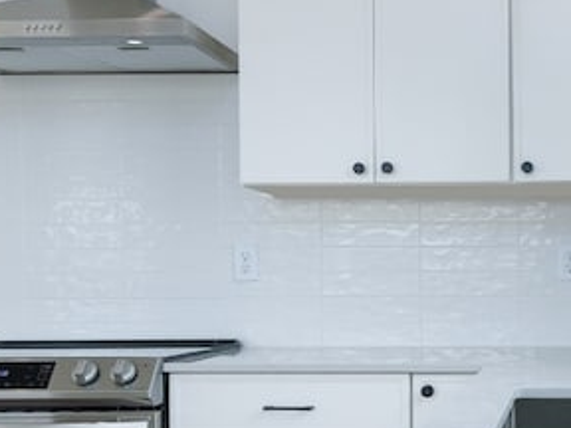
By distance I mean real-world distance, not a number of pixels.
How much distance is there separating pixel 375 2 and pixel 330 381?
101 cm

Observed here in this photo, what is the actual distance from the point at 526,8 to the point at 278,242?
1047 millimetres

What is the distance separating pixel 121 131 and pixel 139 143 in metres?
0.07

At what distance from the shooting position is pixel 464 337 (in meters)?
3.45

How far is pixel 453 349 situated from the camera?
10.9 feet

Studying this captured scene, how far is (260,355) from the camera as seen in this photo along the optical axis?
3250 millimetres

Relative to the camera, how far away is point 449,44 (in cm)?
307

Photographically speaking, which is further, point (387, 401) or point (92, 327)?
point (92, 327)

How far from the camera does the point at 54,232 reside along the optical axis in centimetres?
365

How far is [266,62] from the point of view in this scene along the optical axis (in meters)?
3.12

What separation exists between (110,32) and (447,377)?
48.7 inches

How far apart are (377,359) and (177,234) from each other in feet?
2.81

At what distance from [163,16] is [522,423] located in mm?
1470

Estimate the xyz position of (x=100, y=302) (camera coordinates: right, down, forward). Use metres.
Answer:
(-0.56, 0.27, 3.61)

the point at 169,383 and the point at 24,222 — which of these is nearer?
the point at 169,383

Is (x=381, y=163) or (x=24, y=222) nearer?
(x=381, y=163)

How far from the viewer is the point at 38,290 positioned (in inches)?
144

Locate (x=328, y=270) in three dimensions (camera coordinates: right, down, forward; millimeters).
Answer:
(130, 172, 3520)

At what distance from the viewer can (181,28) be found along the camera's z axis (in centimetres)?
301

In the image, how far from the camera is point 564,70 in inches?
119

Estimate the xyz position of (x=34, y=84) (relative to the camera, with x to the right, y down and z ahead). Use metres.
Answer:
(-0.77, -0.40, 3.67)
